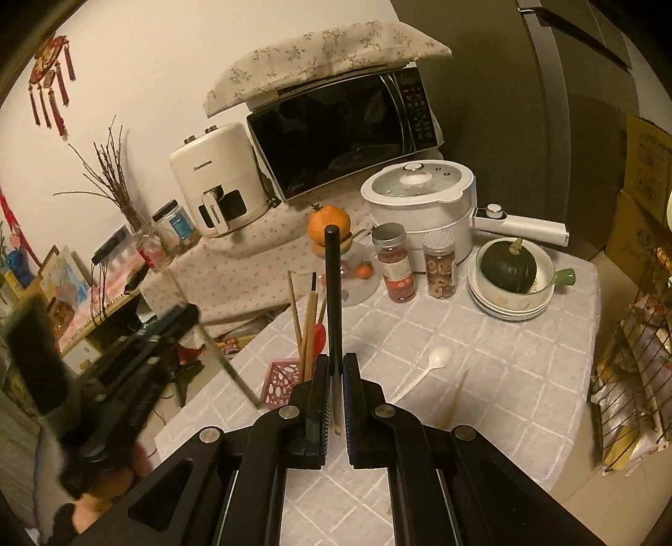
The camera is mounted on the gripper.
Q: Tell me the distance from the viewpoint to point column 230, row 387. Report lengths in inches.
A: 18.8
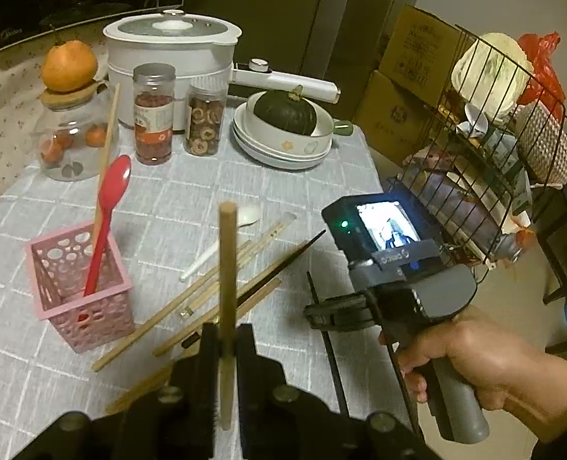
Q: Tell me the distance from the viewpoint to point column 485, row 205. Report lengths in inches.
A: 19.1
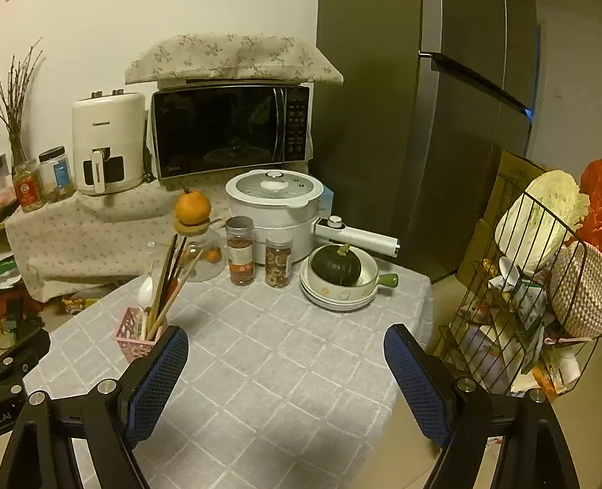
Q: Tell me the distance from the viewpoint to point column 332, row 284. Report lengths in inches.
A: 20.9
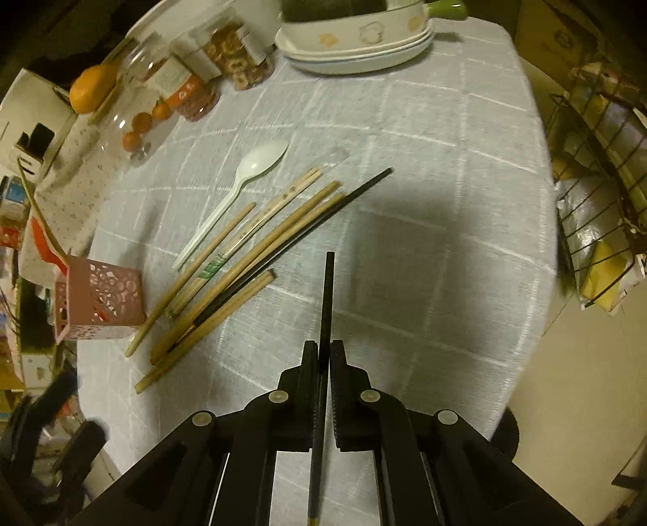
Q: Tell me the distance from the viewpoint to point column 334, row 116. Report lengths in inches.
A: 7.2
